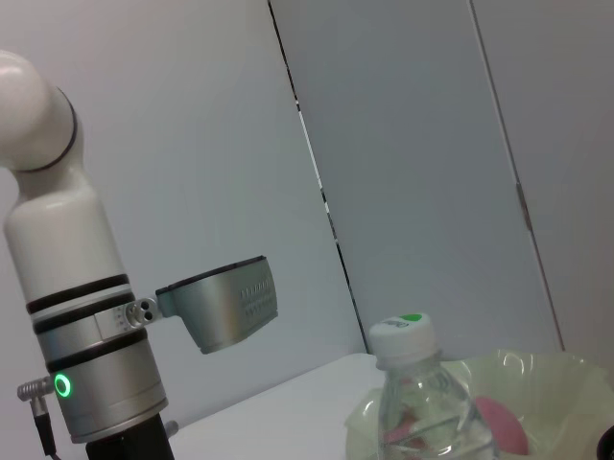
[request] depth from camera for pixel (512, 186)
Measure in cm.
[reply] 56.6 centimetres
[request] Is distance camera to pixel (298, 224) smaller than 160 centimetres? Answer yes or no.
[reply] yes
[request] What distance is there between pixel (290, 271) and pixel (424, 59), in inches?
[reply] 15.4 inches
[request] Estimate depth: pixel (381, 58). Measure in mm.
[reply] 690 millimetres
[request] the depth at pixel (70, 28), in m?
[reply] 0.783 metres
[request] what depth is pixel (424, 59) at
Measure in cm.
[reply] 62.6 centimetres
